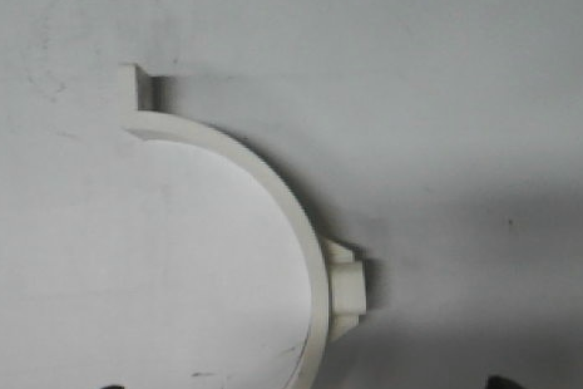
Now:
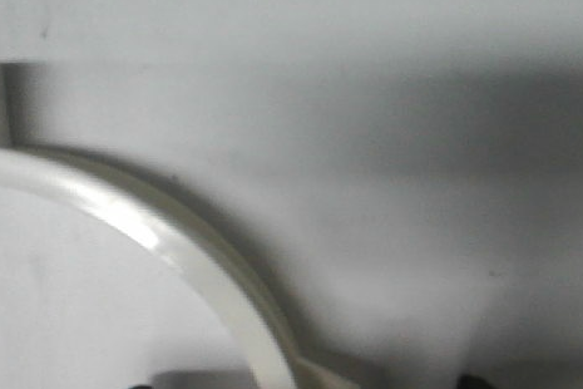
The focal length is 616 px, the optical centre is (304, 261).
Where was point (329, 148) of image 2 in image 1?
[334, 121]
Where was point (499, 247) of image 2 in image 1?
[432, 176]
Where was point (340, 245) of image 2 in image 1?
[341, 176]
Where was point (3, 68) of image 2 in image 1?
[153, 78]
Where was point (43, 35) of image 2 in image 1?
[177, 61]
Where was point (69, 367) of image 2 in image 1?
[183, 249]
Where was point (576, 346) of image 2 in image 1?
[478, 234]
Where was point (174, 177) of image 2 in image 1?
[247, 138]
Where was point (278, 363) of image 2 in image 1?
[308, 232]
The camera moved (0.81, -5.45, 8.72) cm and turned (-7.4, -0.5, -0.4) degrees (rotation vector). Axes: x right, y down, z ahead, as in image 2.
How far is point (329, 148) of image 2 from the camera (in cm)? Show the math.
In image 1: (334, 121)
Lens distortion: small
With the camera's turn undone = (334, 121) rotated by (7.4, 0.5, 0.4) degrees = (342, 34)
Parallax in y = 34 - 148 = -114 px
Pixels from centre = 34 - 261 = -227 px
Depth = (focal length * move down - pixels from centre * move ahead) / parallax = (616 * (-5.45) - (-227) * 8.72) / (-114) = (-3357.2 - (-1979.44)) / (-114) = -1377.76 / (-114) = 12.1 cm
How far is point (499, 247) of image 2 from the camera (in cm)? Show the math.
In image 1: (432, 176)
Lens distortion: small
With the camera's turn undone = (432, 176) rotated by (7.4, 0.5, 0.4) degrees = (442, 94)
Parallax in y = 94 - 247 = -153 px
Pixels from centre = 94 - 261 = -167 px
Depth = (focal length * move down - pixels from centre * move ahead) / parallax = (616 * (-5.45) - (-167) * 8.72) / (-153) = (-3357.2 - (-1456.24)) / (-153) = -1900.96 / (-153) = 12.4 cm
